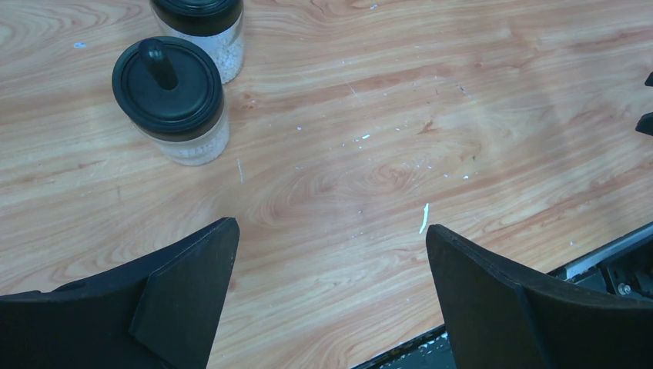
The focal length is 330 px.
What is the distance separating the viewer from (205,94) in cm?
20.5

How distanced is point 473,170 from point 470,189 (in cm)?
2.3

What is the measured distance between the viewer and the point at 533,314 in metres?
0.069

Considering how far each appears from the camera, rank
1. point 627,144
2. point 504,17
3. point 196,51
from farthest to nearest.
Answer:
point 627,144
point 504,17
point 196,51

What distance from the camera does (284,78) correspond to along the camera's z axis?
1.096 ft

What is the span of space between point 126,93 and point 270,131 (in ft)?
0.480

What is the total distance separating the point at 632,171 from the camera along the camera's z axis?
44.5 cm

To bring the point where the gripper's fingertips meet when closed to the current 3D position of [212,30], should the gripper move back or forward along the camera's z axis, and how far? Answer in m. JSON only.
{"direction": "forward", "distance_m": 0.079}

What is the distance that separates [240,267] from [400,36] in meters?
0.301

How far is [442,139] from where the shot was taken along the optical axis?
373mm

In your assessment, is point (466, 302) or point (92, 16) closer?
point (466, 302)

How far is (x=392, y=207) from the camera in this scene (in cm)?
34.6

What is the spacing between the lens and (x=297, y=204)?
0.321m

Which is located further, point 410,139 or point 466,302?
point 410,139

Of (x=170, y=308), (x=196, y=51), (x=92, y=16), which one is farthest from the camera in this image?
(x=92, y=16)

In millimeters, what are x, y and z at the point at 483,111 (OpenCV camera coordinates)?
(180, -91, 393)

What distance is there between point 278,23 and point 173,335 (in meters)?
0.325

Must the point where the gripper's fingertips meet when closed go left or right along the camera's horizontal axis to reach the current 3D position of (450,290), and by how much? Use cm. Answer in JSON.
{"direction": "right", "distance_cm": 4.3}

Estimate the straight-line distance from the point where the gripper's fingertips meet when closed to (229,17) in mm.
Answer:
172

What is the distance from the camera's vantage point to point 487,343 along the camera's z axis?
89 mm

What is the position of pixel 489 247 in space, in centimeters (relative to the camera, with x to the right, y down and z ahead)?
(17.6, 6.6, 37.1)

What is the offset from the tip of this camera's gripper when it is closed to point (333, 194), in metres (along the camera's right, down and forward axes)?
(0.002, -0.012, 0.183)

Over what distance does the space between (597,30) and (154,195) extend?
60.2 centimetres

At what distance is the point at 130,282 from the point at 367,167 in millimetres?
283

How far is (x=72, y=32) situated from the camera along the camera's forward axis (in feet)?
0.946

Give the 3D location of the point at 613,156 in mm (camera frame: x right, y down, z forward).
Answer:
(376, -42, 439)

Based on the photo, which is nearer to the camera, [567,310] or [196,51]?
[567,310]
